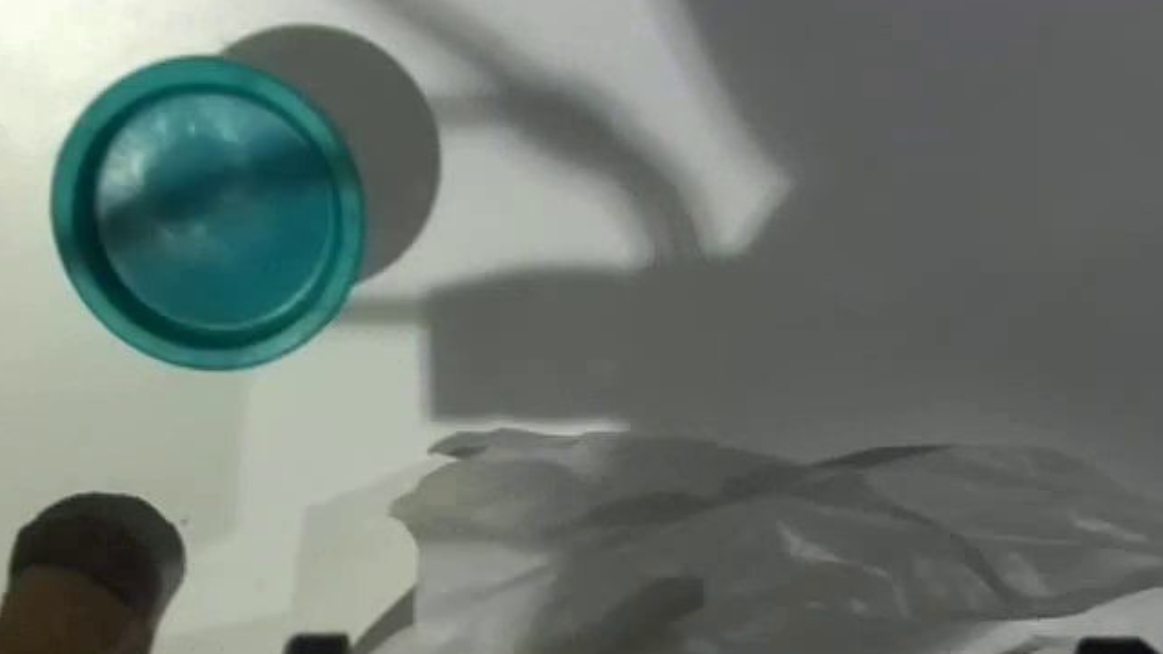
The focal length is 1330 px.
Query: Edge to edge, how wide is the teal lid? (in centimeters)
Result: 5 cm
